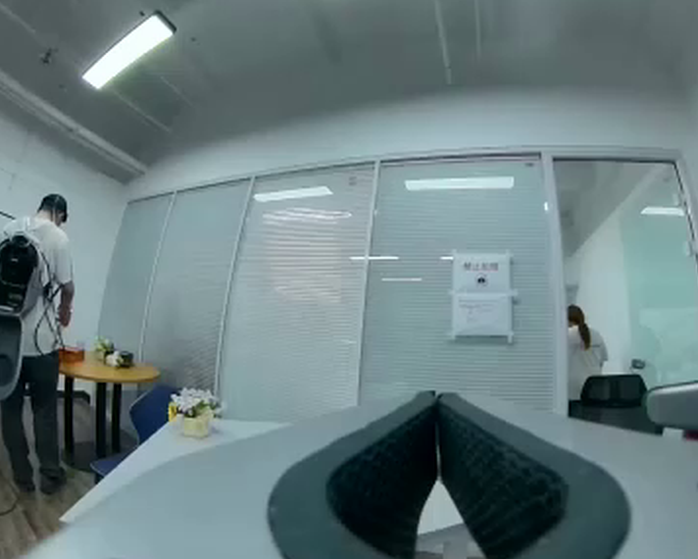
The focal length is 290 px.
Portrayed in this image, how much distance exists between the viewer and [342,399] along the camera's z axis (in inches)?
78.08

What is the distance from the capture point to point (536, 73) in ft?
5.441

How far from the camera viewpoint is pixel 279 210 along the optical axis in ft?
8.431

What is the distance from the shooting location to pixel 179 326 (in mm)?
3060

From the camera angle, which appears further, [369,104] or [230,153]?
[230,153]

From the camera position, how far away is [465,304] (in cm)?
167.9

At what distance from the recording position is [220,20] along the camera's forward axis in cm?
254.4

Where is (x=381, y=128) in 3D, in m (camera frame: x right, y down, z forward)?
(0.216, -1.216, 2.210)

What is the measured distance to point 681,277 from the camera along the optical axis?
3.689 feet

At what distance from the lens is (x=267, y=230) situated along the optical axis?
259.5 centimetres

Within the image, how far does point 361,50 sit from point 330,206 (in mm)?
1875

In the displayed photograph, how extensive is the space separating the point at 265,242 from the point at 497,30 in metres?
2.795

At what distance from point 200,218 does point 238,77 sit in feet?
6.076

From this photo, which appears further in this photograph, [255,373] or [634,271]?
[255,373]

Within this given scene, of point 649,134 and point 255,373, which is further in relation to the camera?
point 255,373

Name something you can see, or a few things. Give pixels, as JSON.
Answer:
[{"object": "small table", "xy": [102, 373]}]

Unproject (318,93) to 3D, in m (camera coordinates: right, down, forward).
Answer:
(-0.385, -1.825, 2.681)

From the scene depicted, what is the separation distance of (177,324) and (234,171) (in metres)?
1.666
